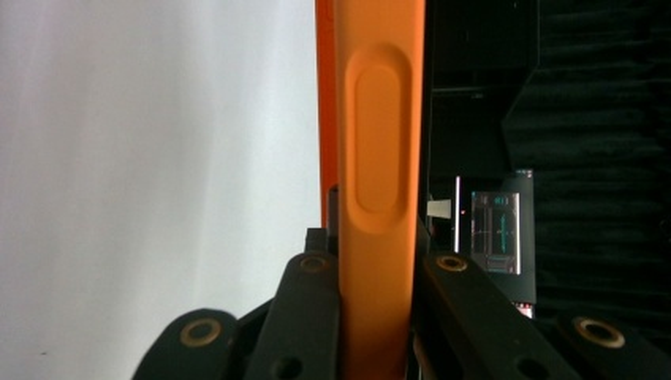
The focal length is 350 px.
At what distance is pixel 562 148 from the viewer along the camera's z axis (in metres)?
1.96

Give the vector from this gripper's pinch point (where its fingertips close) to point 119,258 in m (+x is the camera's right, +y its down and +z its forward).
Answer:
(-0.095, 0.021, 0.024)

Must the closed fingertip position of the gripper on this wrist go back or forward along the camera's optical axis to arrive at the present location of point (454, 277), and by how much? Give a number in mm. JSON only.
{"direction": "back", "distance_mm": 42}

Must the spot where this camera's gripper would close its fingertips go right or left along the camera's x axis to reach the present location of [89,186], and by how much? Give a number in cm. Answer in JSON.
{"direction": "left", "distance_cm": 9.8}

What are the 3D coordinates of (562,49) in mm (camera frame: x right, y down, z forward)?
(1366, -836, 2045)

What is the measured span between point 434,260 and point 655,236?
2473mm

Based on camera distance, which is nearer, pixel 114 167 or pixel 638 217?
pixel 114 167

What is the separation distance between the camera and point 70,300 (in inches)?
4.65

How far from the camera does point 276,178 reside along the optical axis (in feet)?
0.89

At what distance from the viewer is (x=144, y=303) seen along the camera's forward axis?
0.15m

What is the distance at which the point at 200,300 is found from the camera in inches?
7.29

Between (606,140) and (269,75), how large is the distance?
232.7 centimetres

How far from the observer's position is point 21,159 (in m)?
0.10

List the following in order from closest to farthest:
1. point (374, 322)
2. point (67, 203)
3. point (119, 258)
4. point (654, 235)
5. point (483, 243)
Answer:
point (374, 322)
point (67, 203)
point (119, 258)
point (483, 243)
point (654, 235)

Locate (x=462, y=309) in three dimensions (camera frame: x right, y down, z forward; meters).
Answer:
(0.023, 0.021, 0.060)

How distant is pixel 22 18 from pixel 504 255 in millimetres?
1736

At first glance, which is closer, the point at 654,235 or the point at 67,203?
the point at 67,203

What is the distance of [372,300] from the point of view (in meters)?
0.07

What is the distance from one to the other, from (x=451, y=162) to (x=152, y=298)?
166.3 centimetres

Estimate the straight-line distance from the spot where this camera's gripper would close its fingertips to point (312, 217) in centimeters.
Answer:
24.5

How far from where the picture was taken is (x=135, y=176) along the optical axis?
0.468 ft

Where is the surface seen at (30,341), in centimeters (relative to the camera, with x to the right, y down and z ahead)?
(-9.5, 4.7, 10.7)

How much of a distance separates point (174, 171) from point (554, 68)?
2.43m

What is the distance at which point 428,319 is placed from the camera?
7.1 cm

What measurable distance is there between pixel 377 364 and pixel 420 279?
2.0 centimetres

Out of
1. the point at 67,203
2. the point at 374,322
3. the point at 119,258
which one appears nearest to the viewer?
the point at 374,322
